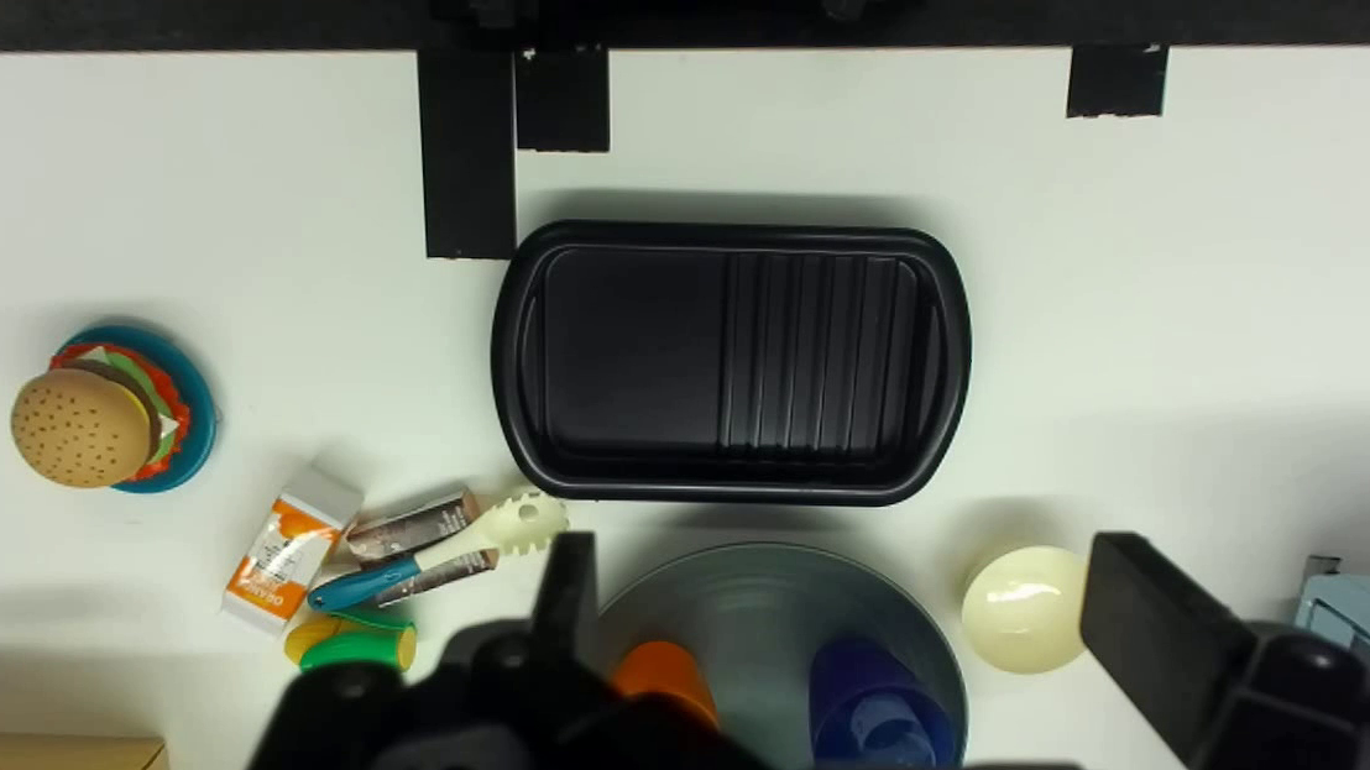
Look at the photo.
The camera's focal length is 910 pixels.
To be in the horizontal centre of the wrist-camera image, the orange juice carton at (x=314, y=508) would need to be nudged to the right.
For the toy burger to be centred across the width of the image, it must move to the right.
